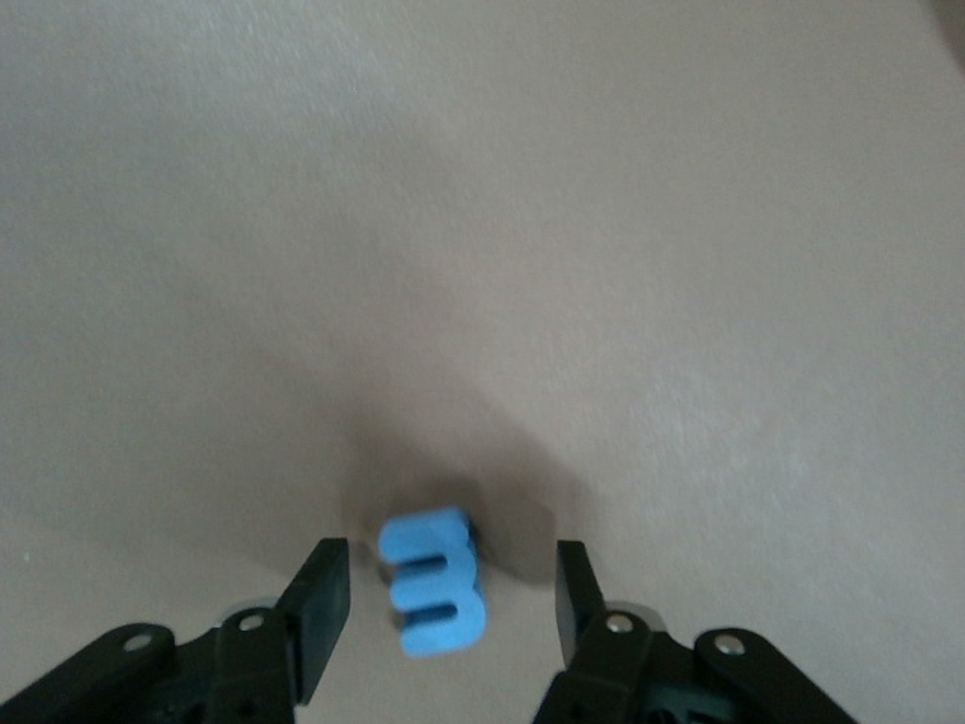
Question: Edge to edge, how wide is the blue letter? Measure in inches. Reply in plain English.
Answer: It's about 0.9 inches across.

Question: Estimate the actual length of the blue letter. Measure in inches. Reply in plain English.
Answer: That's around 1.4 inches.

